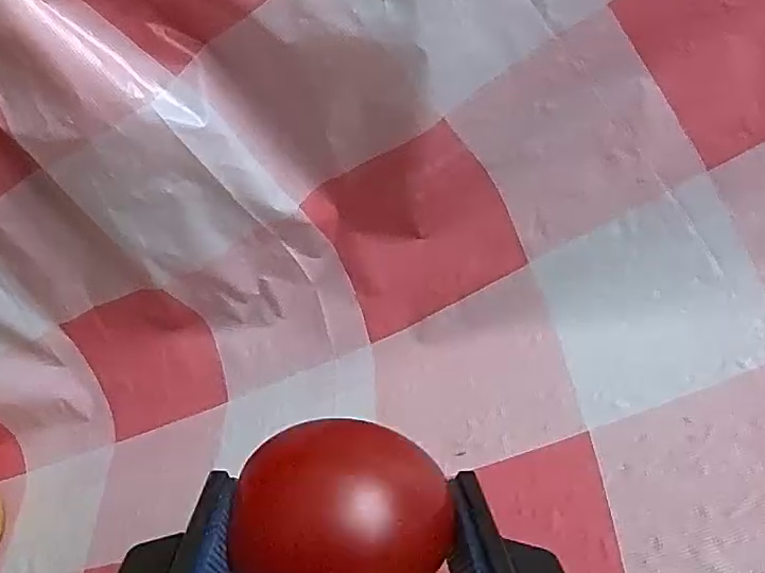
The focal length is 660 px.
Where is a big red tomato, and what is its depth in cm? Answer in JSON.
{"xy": [344, 518], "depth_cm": 9.9}
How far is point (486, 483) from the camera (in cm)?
15.1
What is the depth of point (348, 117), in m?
0.175
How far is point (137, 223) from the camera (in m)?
0.194
